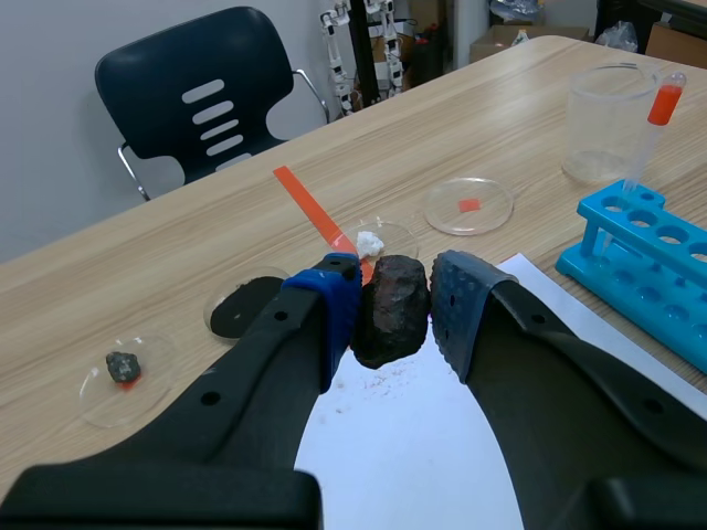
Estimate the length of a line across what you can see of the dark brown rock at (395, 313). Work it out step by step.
True size ~ 2.2 cm
Endpoints: (361, 306), (427, 320)
Apparent size = sqrt((427 - 361)**2 + (320 - 306)**2) = 67 px
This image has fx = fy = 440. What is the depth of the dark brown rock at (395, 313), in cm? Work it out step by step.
Depth = focal length * true size / apparent size = 440 * 2.2 / 67 = 14.4 cm
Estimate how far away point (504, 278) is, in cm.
11.6
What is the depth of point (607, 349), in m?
0.31
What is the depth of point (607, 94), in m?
0.42
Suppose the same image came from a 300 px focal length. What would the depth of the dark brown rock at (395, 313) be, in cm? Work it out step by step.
Depth = focal length * true size / apparent size = 300 * 2.2 / 67 = 9.9 cm
